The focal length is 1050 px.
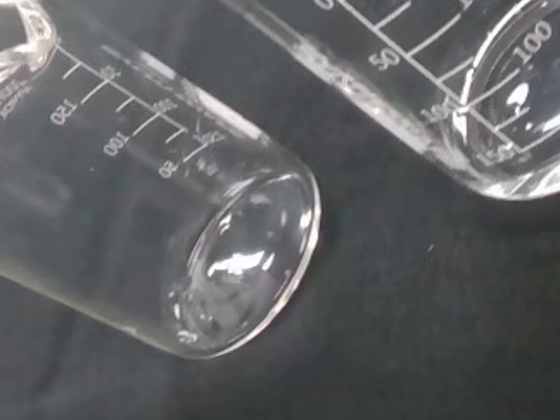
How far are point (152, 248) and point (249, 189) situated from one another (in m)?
0.031

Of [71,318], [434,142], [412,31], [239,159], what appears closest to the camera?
[412,31]

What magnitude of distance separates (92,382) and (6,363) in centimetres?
6.4

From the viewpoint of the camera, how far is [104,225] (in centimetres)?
26.4

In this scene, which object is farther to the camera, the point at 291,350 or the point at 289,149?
the point at 289,149

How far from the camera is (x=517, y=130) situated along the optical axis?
20.0 centimetres

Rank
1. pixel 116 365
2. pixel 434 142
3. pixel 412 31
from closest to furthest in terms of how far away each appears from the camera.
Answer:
pixel 412 31
pixel 434 142
pixel 116 365

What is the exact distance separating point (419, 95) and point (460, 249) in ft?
0.147

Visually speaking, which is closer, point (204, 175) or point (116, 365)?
point (204, 175)

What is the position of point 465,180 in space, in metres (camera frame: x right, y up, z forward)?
(0.039, 0.006, 0.220)

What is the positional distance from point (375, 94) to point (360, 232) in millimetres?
64

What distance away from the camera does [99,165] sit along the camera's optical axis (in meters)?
0.256

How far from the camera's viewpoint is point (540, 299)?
20.1 centimetres

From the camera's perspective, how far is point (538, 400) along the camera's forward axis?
190 mm

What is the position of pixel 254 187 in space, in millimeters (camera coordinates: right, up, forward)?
(-7, 6, 287)

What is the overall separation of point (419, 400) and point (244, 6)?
87 mm

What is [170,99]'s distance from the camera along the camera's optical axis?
0.843 ft

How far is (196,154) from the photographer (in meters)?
0.274

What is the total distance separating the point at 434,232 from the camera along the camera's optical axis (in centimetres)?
23.3

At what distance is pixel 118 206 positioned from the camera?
266 mm

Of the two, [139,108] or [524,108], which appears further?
[139,108]

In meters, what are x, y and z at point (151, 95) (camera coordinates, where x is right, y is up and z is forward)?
(-0.030, 0.027, 0.253)

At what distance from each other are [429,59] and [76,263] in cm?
11.2
